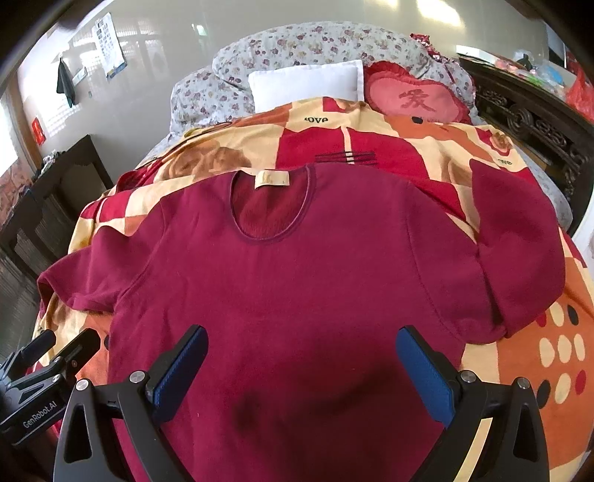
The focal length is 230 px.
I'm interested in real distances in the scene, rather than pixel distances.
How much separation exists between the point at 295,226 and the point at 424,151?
303mm

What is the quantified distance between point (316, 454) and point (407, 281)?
16.4 cm

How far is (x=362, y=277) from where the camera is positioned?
200 millimetres

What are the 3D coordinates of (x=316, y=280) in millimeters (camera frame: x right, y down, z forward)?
(17, 16, 209)

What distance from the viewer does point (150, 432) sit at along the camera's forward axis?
0.131ft

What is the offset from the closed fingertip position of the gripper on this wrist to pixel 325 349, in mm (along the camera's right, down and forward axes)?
(20, 33, 46)

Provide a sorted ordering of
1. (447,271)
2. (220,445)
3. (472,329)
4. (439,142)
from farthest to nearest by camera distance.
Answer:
(439,142) > (447,271) > (472,329) > (220,445)

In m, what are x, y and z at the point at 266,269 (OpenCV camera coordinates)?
(-0.032, 0.006, 0.227)

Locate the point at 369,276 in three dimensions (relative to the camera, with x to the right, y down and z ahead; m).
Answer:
(0.064, 0.011, 0.199)

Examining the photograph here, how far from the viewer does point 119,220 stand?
0.318 meters

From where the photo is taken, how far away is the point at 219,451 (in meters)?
0.128

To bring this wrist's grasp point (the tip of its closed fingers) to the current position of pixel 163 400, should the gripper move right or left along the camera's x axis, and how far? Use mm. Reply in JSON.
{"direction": "left", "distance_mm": 49}

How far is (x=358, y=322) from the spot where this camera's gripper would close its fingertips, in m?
0.073

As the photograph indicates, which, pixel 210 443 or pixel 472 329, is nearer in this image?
pixel 210 443

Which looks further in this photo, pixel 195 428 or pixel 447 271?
pixel 447 271

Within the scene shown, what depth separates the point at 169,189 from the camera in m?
0.306

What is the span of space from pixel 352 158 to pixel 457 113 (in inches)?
23.55

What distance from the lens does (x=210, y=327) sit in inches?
8.01

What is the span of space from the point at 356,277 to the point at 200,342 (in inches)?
5.70

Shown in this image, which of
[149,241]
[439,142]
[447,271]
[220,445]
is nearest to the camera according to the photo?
[220,445]

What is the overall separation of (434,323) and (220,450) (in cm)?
20.8

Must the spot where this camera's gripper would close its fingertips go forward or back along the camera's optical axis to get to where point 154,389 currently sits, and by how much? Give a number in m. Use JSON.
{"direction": "back", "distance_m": 0.070}

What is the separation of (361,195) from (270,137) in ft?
0.922

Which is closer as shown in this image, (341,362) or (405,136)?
(341,362)

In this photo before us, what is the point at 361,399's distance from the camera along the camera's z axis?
0.147m

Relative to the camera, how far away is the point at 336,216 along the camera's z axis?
22.9cm

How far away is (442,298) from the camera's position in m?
0.175
